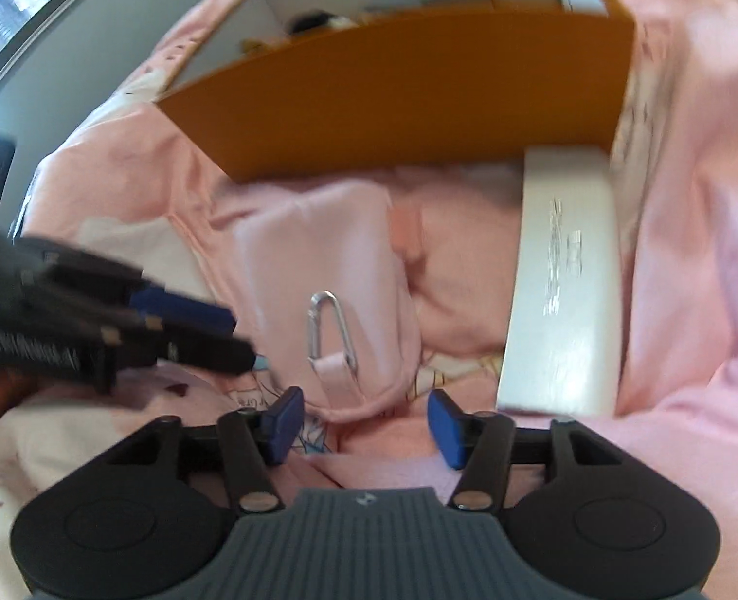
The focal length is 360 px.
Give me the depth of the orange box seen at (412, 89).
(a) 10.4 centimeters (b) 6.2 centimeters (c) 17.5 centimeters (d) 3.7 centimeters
c
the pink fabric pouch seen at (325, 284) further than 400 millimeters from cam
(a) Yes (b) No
b
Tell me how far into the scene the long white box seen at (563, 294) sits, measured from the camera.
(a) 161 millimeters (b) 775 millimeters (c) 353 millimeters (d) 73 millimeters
a
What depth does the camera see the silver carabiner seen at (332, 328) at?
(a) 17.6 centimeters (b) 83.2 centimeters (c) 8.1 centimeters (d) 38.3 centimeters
a
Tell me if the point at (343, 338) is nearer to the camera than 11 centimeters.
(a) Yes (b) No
b
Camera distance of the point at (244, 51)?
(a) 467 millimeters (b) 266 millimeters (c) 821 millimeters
b
